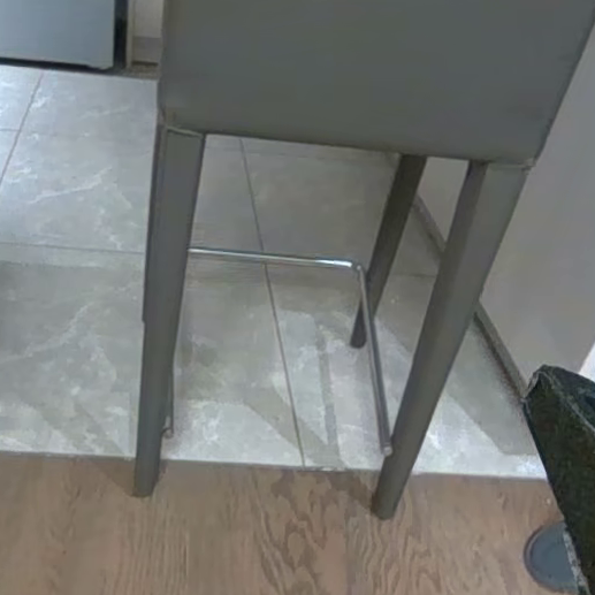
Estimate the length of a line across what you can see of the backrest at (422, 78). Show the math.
Real size ~ 36.9 cm
Opposite edges: (160, 78), (570, 78)
Size in the image = 570 - 160 = 410 px
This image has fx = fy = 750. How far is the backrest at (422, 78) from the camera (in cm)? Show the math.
Distance = focal length * real size / size in the image = 750 * 36.9 / 410 = 67.5 cm
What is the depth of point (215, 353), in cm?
130.6
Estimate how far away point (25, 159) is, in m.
1.805
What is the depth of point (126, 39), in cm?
234.3
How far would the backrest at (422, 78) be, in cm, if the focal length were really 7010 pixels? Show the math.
Distance = focal length * real size / size in the image = 7010 * 36.9 / 410 = 630.9 cm
